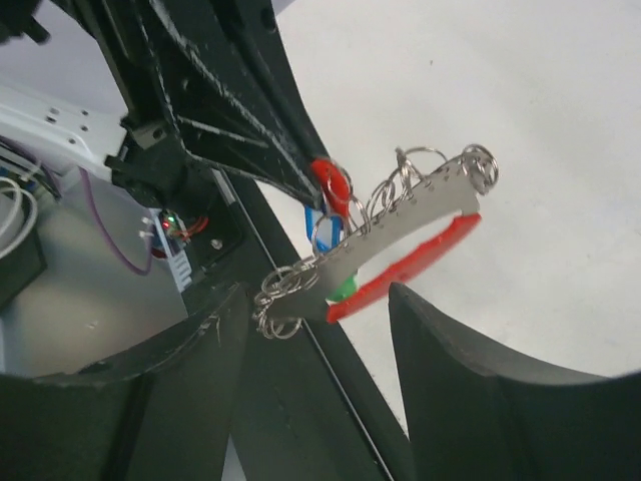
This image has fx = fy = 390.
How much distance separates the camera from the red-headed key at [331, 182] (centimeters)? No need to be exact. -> 18 cm
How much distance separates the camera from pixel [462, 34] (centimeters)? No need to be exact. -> 48 cm
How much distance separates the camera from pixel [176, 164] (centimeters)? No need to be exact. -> 45 cm
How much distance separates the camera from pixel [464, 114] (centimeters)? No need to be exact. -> 44 cm
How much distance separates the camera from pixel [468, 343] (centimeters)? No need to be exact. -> 9 cm
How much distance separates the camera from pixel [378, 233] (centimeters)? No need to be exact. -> 19 cm
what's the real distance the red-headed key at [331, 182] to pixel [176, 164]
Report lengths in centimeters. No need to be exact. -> 32 cm
